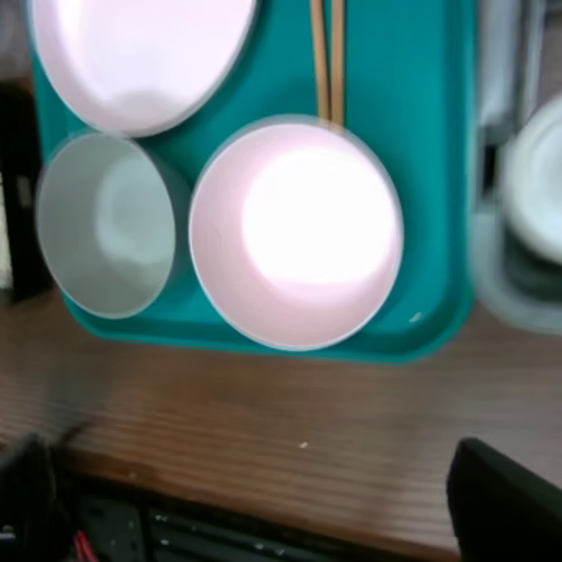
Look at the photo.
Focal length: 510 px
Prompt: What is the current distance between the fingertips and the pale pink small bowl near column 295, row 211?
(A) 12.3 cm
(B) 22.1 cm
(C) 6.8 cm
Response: B

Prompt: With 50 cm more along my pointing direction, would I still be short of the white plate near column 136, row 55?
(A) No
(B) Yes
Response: A

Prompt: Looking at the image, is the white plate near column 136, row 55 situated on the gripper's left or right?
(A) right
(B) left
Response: B

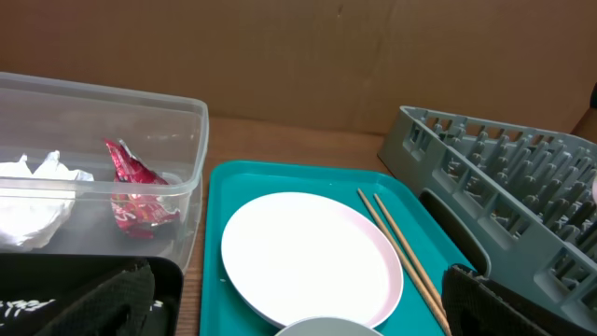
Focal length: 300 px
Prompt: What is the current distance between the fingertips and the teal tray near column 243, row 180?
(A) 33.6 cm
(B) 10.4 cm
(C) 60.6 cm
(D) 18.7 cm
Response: A

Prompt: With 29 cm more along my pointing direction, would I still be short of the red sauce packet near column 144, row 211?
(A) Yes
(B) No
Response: B

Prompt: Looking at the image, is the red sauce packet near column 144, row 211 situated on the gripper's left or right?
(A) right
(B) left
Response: B

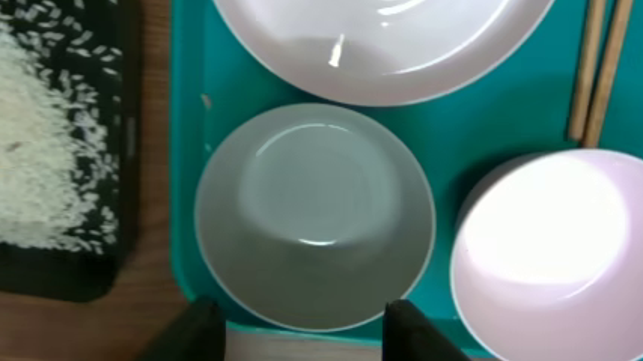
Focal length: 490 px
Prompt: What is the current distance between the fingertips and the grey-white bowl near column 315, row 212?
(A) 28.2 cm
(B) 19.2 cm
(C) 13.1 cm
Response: B

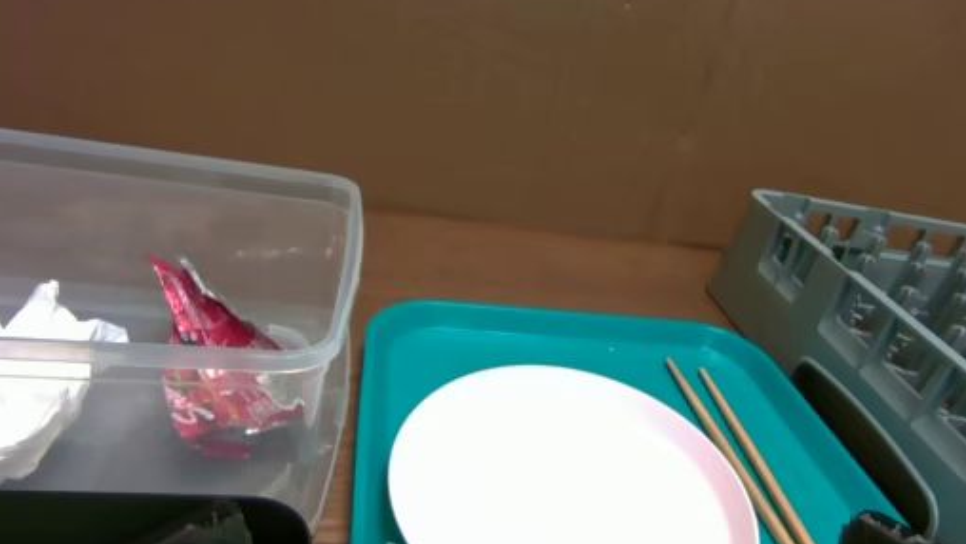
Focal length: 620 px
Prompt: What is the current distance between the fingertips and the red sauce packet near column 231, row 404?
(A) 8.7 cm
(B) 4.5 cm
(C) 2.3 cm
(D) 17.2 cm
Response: D

